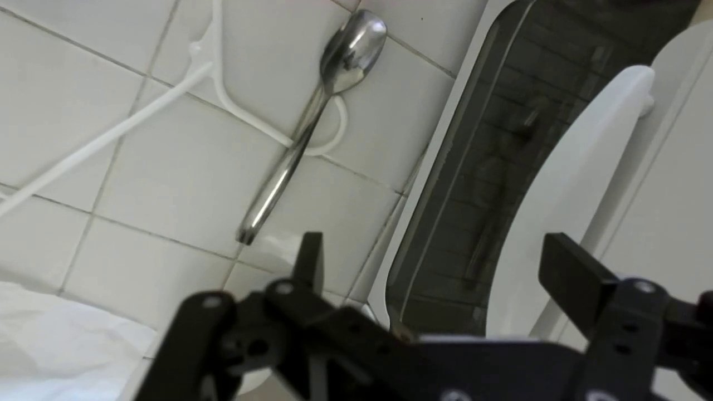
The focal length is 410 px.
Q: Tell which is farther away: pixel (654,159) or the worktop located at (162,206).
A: the worktop located at (162,206)
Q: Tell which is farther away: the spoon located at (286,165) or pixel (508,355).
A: the spoon located at (286,165)
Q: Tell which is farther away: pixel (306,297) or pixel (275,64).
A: pixel (275,64)
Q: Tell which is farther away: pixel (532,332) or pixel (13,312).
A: pixel (13,312)
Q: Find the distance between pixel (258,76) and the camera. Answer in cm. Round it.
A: roughly 31 cm
